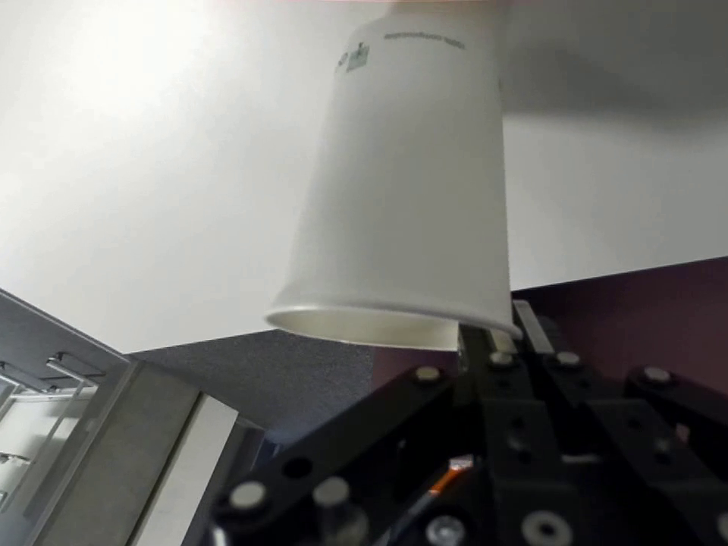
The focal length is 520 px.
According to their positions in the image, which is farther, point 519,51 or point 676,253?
point 676,253

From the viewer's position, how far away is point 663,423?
0.09 meters

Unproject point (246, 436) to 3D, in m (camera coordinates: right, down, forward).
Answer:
(-0.880, 1.235, 3.999)

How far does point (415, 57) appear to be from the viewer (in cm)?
15.5

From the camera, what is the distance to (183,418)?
347.4cm

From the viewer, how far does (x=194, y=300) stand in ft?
1.37

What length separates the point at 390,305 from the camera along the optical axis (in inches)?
4.76

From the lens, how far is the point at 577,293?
415mm

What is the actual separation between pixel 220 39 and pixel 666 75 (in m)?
0.16

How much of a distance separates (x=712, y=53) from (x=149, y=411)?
3.63 meters

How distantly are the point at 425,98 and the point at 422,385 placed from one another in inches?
3.23

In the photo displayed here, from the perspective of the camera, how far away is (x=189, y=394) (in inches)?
139.68

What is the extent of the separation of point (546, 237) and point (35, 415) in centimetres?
474.6

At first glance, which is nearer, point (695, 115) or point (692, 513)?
point (692, 513)

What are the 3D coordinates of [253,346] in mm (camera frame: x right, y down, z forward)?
(-550, 373, 2668)

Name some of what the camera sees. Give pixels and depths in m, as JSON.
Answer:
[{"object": "white paper cup", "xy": [409, 198], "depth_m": 0.134}]

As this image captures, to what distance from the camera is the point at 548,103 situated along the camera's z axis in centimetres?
18.1

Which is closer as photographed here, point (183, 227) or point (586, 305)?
point (183, 227)
